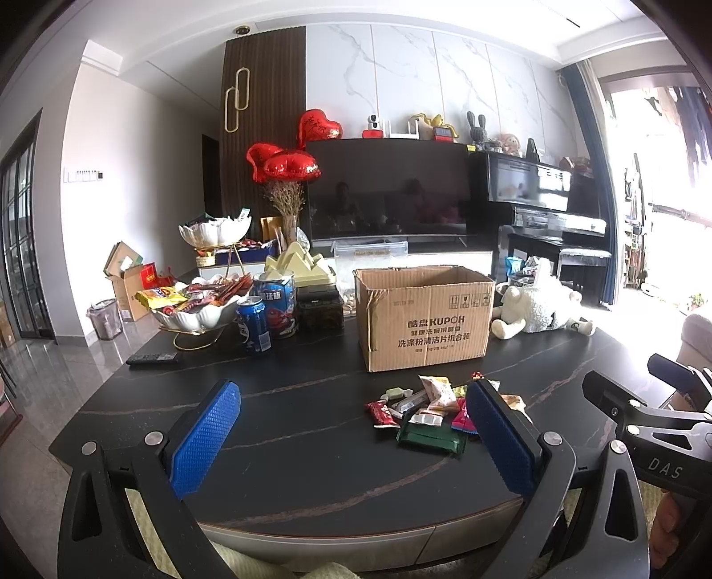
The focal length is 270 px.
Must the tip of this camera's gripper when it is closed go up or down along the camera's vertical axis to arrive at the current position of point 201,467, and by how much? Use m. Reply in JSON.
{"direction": "down", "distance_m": 0.022}

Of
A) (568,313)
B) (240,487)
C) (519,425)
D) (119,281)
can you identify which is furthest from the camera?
(119,281)

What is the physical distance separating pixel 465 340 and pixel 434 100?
2.074 meters

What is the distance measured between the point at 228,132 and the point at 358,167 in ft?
3.331

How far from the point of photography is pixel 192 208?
3061 millimetres

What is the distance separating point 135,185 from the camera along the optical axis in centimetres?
187.1

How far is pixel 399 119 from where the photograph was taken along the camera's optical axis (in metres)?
1.686

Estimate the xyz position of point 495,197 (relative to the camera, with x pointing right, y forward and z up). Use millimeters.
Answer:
(1035, 1691, 766)

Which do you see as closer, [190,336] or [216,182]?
[190,336]

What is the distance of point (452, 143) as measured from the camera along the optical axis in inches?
64.86

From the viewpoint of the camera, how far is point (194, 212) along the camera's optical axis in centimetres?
311.3

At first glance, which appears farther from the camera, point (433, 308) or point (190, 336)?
point (190, 336)

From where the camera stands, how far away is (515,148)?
1.672 metres

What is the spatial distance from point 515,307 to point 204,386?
0.689 meters

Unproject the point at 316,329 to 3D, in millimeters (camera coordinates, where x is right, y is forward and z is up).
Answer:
(-85, 634, -63)

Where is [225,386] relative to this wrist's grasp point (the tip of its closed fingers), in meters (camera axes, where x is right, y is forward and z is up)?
(-0.053, -0.028, 0.000)

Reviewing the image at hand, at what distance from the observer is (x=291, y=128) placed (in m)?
1.643

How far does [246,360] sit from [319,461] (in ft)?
0.964

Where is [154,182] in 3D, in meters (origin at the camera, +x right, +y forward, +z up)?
(-2.147, 2.172, 1.304)

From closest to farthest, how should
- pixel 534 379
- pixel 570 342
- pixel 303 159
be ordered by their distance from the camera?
pixel 534 379 → pixel 570 342 → pixel 303 159

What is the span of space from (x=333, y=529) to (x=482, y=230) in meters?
2.026

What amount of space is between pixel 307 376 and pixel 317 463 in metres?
0.194

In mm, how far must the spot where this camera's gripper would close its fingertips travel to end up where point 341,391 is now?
317

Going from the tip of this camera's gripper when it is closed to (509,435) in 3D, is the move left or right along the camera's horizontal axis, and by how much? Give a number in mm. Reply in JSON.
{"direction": "right", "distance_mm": 51}

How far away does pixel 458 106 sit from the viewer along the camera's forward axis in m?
1.654

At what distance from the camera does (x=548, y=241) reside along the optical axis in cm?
159.7
